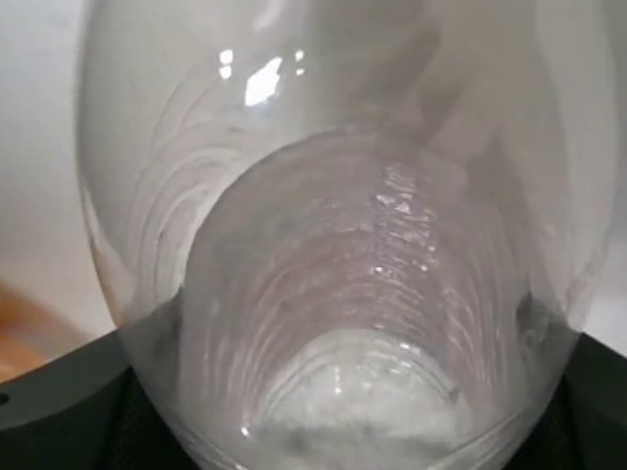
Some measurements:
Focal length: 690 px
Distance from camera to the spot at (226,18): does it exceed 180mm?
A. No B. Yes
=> A.
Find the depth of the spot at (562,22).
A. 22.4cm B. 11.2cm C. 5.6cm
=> B.
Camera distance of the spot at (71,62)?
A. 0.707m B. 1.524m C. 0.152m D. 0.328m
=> C.
